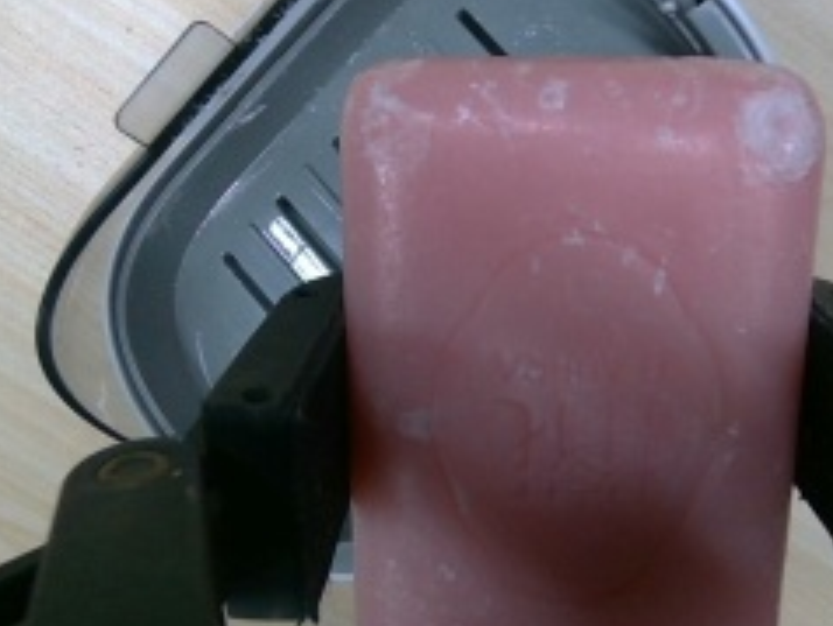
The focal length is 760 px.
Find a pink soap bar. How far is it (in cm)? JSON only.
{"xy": [586, 194], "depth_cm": 7.6}
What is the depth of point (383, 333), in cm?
8.1
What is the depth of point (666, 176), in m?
0.075
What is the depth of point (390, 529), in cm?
8.5
